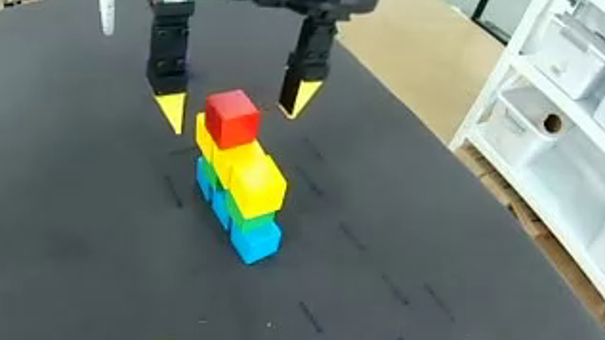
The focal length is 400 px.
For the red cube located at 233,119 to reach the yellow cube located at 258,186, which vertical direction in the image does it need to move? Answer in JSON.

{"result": "down"}

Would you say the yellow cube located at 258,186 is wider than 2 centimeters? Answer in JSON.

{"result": true}

